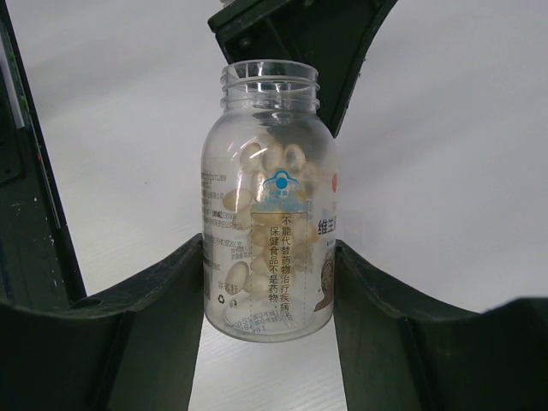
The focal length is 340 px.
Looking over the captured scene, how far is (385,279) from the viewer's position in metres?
0.10

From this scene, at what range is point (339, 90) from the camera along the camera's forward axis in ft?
0.49

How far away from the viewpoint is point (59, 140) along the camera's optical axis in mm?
412

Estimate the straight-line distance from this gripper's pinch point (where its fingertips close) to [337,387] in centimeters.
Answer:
23.9

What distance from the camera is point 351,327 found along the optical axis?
0.10m

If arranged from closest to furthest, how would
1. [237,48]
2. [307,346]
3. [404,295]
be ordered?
[404,295] < [237,48] < [307,346]

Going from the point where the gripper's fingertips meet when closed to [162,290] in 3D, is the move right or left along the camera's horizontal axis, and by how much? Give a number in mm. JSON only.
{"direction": "left", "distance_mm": 27}

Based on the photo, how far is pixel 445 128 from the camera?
39.1 cm

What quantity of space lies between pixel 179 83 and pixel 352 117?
0.730 ft

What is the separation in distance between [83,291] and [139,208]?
10.6cm

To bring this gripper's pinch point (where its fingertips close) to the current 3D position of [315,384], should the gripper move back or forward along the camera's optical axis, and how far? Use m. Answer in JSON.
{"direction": "forward", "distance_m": 0.172}

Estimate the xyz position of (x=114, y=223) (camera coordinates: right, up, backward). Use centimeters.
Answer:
(-18.2, -2.1, -37.8)

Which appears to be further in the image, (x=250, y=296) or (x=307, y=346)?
(x=307, y=346)

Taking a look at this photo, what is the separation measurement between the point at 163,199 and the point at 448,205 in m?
0.32

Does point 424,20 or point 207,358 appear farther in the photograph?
point 424,20

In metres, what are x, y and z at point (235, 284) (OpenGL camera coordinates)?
(-0.013, -0.026, -0.111)

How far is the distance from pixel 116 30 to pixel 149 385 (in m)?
0.51

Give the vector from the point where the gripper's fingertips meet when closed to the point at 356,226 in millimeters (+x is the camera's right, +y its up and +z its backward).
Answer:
(91, -5, -213)

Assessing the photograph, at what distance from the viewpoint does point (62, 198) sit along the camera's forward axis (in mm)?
390

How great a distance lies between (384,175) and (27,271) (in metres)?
0.41

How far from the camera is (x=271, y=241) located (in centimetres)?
10.8

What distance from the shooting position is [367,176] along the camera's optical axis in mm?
378

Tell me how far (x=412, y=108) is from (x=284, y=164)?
0.35m

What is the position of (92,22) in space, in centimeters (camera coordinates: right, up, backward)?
(-25.6, 25.5, -46.4)

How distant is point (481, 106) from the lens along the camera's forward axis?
397 millimetres

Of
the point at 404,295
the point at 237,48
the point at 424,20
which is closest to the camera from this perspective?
the point at 404,295

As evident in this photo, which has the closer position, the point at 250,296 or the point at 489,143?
the point at 250,296
